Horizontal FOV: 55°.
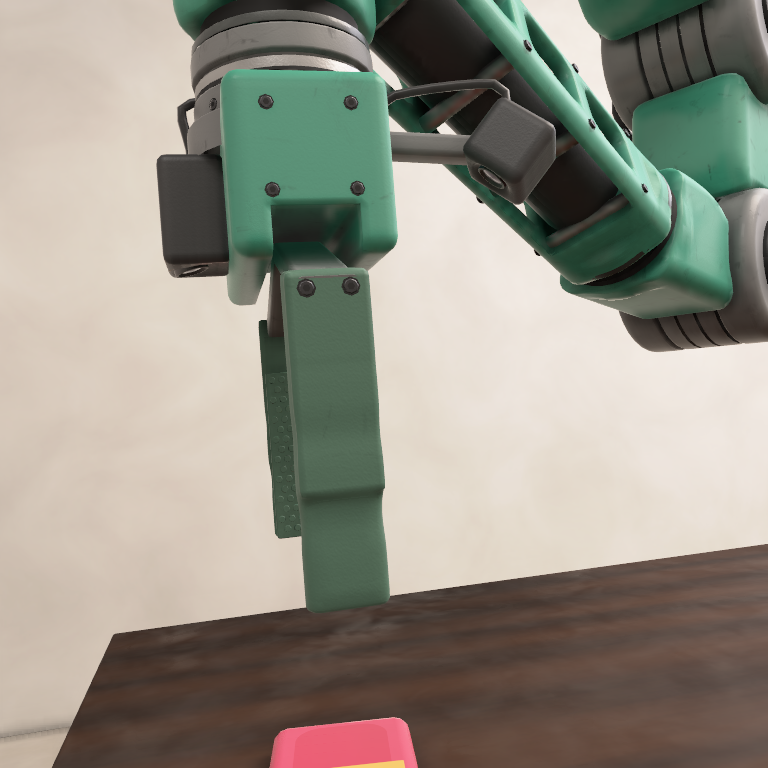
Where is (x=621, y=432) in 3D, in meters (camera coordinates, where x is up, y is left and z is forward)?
(-0.168, -0.823, 2.531)

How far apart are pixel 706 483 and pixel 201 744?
2602mm

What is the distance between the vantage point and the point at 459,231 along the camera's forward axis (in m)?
2.423

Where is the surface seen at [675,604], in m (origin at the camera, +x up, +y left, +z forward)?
(-0.137, -0.180, 0.452)

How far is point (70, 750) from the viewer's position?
31.5 cm

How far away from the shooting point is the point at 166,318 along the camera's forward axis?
2.208 metres

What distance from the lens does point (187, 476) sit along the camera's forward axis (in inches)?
86.93

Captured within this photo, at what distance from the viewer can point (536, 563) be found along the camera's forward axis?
2.448 m

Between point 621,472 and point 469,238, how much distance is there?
960 millimetres

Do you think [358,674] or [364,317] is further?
[358,674]

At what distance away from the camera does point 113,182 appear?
218.6cm

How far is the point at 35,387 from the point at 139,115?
870 millimetres

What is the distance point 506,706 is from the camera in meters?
0.327

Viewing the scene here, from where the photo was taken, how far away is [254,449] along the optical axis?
225.4cm

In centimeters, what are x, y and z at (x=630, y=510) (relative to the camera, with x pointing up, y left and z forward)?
(-43.8, -85.3, 253.0)

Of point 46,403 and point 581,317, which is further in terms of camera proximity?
point 581,317

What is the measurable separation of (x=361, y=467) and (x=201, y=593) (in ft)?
7.124

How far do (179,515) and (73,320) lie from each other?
65.6 centimetres

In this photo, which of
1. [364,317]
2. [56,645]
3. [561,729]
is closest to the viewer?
[364,317]

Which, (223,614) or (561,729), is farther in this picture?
(223,614)

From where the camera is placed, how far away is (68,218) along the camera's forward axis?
2156 millimetres

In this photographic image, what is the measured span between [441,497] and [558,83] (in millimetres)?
2127

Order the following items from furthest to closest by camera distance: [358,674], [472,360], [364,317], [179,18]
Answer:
[472,360]
[358,674]
[179,18]
[364,317]
